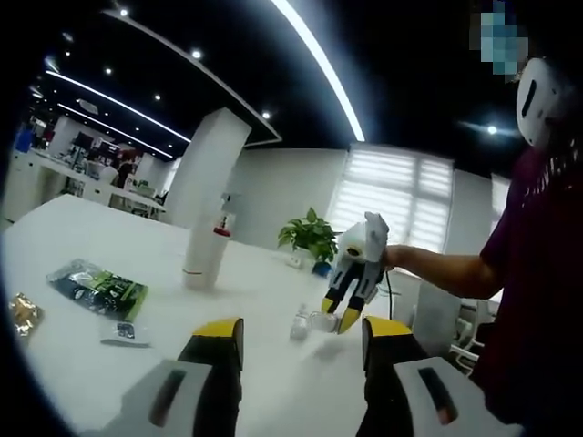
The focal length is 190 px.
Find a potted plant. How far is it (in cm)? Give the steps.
Position in the image: (311, 236)
Opposite edges: (301, 255), (327, 222)
Size in pixels = sqrt((327 - 301)^2 + (255 - 222)^2) = 42 px
Real size ≈ 25.6 cm
Distance from the camera = focal length * real size / size in pixels = 190 * 25.6 / 42 = 115.8 cm
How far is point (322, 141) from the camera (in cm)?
309.6
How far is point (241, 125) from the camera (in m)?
2.795
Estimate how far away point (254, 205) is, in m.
3.340
